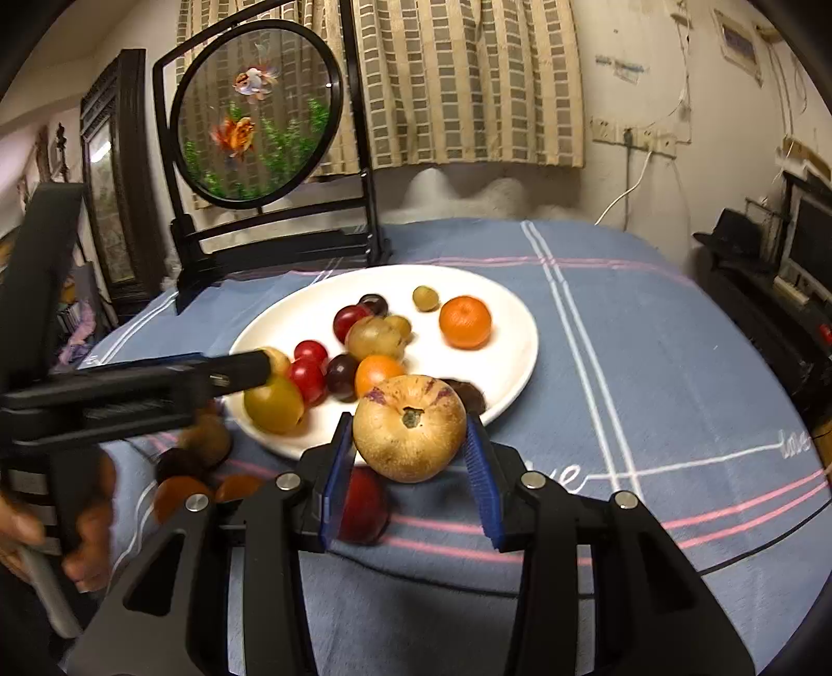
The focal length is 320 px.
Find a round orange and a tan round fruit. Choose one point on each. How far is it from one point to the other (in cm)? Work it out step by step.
Round orange: pixel (463, 317), depth ≈ 25.1 cm
Tan round fruit: pixel (408, 423), depth ≈ 10.3 cm
Gap across the image ≈ 6.1 cm
Depth gap = 25.1 - 10.3 = 14.8 cm
Distance = √(gap across the image² + depth gap²) = √(6.1² + 14.8²) = 16.0 cm
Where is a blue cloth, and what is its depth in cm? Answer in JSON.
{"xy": [648, 395], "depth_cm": 18.4}
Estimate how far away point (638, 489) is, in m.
0.133
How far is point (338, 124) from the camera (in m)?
0.336
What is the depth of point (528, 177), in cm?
87.6
